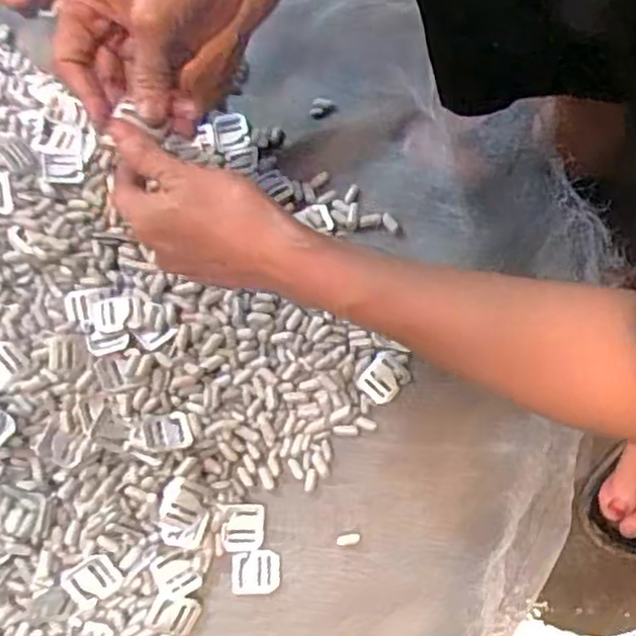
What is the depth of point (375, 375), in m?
0.532
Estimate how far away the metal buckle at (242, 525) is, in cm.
51.2
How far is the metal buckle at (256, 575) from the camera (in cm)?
50.7
